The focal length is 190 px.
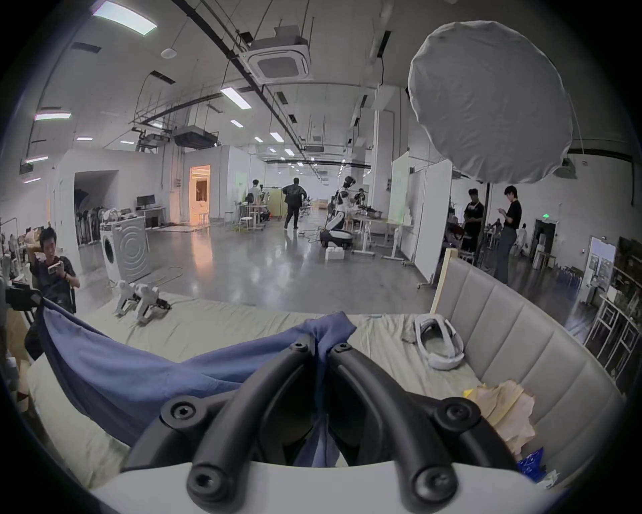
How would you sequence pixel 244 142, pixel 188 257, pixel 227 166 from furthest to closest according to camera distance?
pixel 244 142, pixel 227 166, pixel 188 257

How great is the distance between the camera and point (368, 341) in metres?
0.76

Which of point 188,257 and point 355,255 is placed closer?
point 188,257

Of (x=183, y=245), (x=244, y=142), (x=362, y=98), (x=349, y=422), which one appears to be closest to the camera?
(x=349, y=422)

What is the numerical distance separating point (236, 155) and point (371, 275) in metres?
6.66

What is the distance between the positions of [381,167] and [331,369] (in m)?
6.02

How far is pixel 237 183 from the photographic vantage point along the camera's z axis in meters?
6.52

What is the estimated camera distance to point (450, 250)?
0.83 meters

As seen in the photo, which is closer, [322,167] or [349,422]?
[349,422]

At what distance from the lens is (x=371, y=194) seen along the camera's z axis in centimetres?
537.8

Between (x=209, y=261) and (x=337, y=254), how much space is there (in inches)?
88.04

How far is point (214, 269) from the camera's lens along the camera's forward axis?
2.60m

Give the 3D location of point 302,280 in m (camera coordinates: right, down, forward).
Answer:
(-0.249, 0.303, 2.491)

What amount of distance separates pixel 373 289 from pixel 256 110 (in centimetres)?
679.6

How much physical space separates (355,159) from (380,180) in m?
1.76

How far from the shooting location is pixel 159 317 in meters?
0.71

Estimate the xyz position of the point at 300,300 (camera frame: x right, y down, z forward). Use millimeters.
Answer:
(-217, 455, 2004)

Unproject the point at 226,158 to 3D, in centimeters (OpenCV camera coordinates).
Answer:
(-344.5, -361.5, 580.2)

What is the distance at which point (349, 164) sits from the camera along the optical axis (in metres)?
6.27

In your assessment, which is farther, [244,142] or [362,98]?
[244,142]

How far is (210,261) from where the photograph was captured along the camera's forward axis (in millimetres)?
2895

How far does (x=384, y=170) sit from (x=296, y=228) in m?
3.24

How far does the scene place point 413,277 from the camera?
2.80 metres
